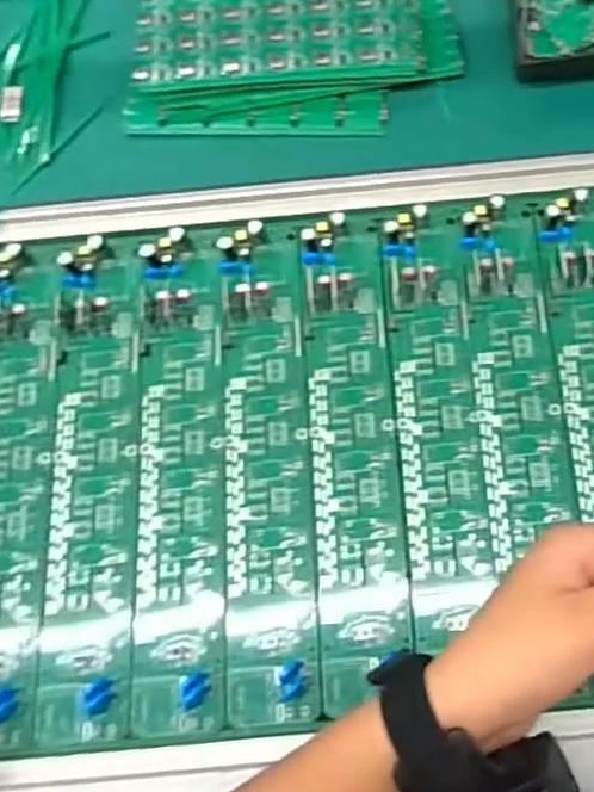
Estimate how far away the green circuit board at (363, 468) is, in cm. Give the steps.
Edge pixels: (344, 233), (369, 697)
Physical size ≈ 25.3 cm
Apparent size = √((369 - 344)² + (697 - 233)²) = 465 px
Focal length ≈ 800 px
Distance = focal length × physical size / apparent size = 800 × 25.3 / 465 = 43.5 cm
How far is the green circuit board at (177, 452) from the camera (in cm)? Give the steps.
Edge pixels: (184, 230), (177, 734)
Physical size ≈ 27.3 cm
Apparent size = √((184 - 177)² + (734 - 230)²) = 504 px
Distance = focal length × physical size / apparent size = 800 × 27.3 / 504 = 43.3 cm
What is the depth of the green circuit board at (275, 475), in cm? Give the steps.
Edge pixels: (256, 222), (275, 728)
Physical size ≈ 27.4 cm
Apparent size = √((275 - 256)² + (728 - 222)²) = 506 px
Distance = focal length × physical size / apparent size = 800 × 27.4 / 506 = 43.3 cm
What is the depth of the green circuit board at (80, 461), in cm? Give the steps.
Edge pixels: (99, 238), (80, 745)
Physical size ≈ 27.5 cm
Apparent size = √((99 - 80)² + (745 - 238)²) = 507 px
Distance = focal length × physical size / apparent size = 800 × 27.5 / 507 = 43.4 cm
